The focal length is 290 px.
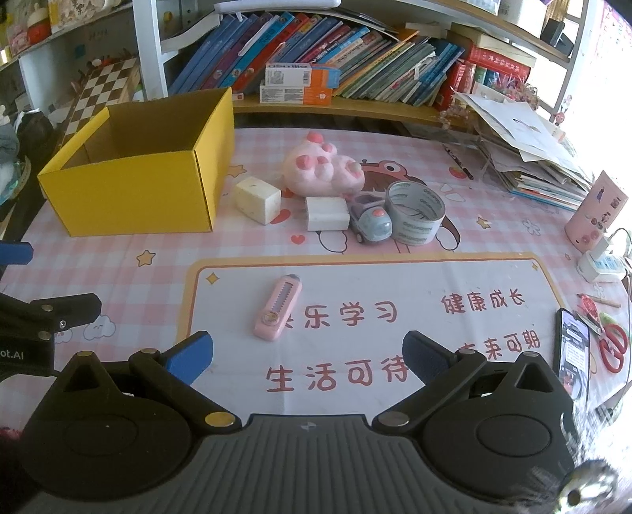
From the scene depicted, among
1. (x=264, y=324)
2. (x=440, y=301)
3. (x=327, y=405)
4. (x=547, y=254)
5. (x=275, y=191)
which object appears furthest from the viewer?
(x=547, y=254)

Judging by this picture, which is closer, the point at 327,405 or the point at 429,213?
the point at 327,405

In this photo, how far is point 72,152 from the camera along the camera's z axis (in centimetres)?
30.7

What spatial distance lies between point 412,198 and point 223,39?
0.489 metres

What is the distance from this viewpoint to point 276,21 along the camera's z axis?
0.434m

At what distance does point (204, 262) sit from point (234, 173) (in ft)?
0.582

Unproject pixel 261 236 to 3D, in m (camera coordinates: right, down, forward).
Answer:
(-0.056, -0.033, 0.355)

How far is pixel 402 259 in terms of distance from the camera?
346 millimetres

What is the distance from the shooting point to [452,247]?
36.8 centimetres

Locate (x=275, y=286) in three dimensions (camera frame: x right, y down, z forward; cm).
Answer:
(-3.4, 2.5, 31.2)

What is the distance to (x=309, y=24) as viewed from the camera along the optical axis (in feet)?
1.463

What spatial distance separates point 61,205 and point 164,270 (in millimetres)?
190

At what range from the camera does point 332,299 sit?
0.306 meters

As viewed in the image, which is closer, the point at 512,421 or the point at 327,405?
the point at 512,421

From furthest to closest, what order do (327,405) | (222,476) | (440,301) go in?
1. (440,301)
2. (327,405)
3. (222,476)

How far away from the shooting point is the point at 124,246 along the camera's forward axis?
33.2cm

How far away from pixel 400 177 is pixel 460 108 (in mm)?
329

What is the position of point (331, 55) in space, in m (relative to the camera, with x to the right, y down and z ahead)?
(0.050, -0.428, 0.495)

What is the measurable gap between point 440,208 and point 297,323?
0.239 m

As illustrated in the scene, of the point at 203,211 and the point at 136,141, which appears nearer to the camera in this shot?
the point at 203,211

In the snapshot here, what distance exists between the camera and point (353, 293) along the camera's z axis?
31.2cm

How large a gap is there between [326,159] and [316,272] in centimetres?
14.5

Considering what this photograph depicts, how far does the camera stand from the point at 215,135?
33.8 cm
